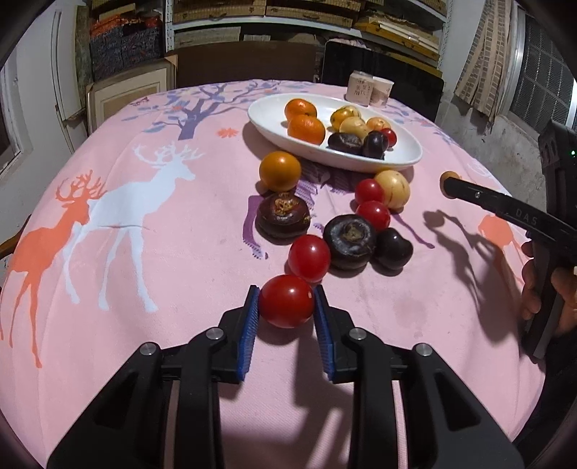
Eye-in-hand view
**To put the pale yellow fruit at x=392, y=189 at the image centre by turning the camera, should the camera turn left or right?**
Right

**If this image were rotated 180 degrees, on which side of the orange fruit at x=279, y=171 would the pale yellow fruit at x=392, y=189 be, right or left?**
Left

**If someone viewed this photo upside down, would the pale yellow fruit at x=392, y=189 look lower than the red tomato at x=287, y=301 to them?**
Yes

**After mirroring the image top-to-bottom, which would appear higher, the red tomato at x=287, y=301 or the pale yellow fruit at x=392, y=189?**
The red tomato

